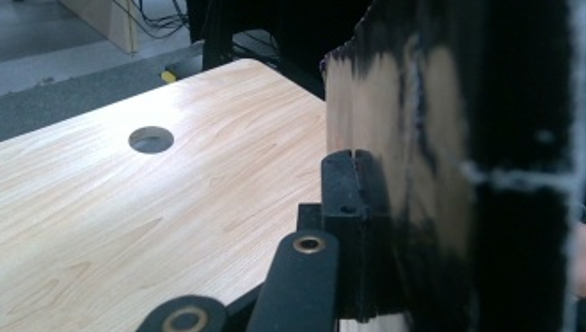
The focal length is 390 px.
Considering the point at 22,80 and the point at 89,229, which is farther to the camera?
the point at 22,80

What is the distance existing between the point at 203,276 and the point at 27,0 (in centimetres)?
200.7

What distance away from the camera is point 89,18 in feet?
5.66

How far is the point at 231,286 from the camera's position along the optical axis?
34.9cm

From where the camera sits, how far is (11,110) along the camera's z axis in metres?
1.28

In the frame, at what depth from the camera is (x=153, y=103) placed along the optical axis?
1.692 feet

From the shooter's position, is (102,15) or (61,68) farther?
(102,15)

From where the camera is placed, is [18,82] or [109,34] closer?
[18,82]

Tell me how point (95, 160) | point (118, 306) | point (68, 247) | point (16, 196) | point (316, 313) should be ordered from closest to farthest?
1. point (316, 313)
2. point (118, 306)
3. point (68, 247)
4. point (16, 196)
5. point (95, 160)

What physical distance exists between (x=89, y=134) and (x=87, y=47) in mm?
1390

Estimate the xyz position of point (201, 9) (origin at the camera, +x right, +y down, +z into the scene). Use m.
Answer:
(-0.343, -0.592, 1.470)

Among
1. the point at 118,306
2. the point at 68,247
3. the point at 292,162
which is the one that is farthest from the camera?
the point at 292,162

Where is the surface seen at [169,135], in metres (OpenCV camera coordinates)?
(-0.148, -0.037, 0.477)

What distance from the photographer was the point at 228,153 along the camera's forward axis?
0.47 m

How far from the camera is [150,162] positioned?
439mm

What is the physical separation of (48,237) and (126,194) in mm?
76

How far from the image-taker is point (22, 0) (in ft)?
5.86

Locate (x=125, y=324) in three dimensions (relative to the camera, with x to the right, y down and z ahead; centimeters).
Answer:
(-13.1, 12.4, 31.1)

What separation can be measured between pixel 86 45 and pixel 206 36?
1.723 feet

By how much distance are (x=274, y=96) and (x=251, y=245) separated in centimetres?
27.0

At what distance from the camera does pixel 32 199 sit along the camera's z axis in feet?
1.24

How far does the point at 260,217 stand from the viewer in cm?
41.2

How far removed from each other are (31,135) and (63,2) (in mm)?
1736
